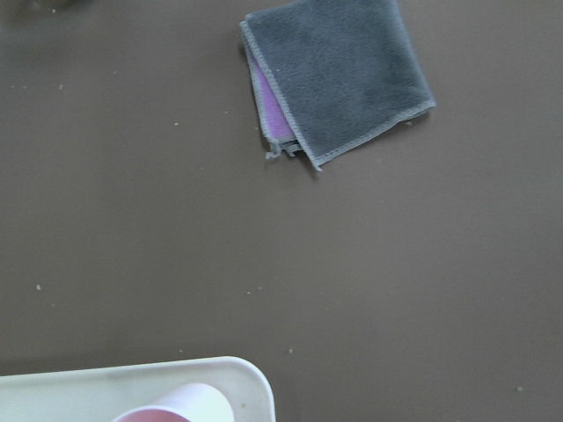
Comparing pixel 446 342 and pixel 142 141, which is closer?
pixel 446 342

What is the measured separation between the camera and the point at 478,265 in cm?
30.1

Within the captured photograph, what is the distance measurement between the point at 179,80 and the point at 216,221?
125 millimetres

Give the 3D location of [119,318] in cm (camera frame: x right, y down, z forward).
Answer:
(-12.8, 8.6, 32.0)

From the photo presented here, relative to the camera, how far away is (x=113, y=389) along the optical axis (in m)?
0.311

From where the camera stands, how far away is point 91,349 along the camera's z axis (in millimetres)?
318

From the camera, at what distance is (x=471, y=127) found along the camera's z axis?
0.315 meters

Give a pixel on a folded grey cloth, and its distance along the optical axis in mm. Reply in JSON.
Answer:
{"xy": [339, 75], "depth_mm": 319}

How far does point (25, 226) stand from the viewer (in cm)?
33.7

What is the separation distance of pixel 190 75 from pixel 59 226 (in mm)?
166

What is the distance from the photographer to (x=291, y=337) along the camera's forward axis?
306mm

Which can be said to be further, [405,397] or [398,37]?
[398,37]

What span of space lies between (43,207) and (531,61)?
1.347 ft

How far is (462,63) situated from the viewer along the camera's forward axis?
32.2cm

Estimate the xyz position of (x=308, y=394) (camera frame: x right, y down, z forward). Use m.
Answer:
(0.019, 0.136, 0.300)

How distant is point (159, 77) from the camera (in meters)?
0.344

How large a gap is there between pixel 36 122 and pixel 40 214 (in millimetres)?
81

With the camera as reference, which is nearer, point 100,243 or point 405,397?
point 405,397
